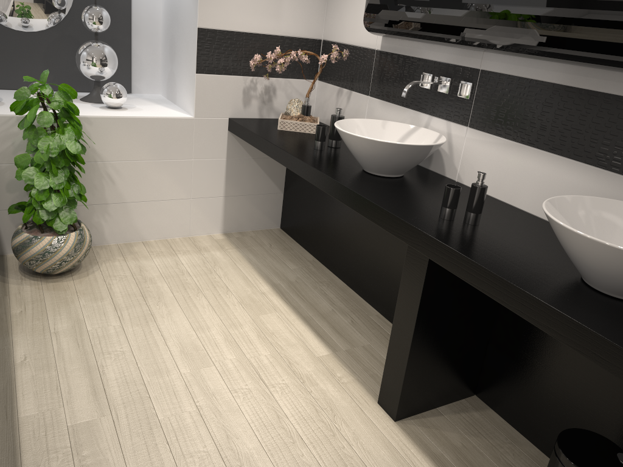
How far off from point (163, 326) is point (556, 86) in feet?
7.00

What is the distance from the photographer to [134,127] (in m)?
3.35

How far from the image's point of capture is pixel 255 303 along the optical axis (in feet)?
10.0

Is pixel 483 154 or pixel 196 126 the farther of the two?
pixel 196 126

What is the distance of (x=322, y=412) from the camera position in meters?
2.27

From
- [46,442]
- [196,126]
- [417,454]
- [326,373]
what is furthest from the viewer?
[196,126]

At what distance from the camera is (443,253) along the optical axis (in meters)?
1.92

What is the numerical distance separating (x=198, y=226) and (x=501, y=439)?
239 cm

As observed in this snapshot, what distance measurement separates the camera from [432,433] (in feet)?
7.31

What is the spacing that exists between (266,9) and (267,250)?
5.24ft

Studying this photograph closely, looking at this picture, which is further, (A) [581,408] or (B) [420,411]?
(B) [420,411]

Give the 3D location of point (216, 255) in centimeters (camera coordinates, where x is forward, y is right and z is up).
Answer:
(358, -63, -26)

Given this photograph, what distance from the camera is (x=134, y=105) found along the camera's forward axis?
365 cm

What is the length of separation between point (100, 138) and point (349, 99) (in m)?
1.58

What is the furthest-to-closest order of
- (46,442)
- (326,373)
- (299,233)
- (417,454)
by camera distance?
(299,233) → (326,373) → (417,454) → (46,442)

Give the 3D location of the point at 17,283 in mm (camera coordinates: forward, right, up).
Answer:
(2962, -1613, -370)

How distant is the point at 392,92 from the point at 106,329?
2.01 m

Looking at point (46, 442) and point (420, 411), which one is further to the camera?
point (420, 411)

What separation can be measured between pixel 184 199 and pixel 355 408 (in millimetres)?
1972

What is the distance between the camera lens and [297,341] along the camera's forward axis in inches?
108

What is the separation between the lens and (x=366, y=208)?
2316mm

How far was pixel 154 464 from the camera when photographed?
1916 mm

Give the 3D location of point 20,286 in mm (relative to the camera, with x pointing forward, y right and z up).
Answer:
(2930, -1582, -386)
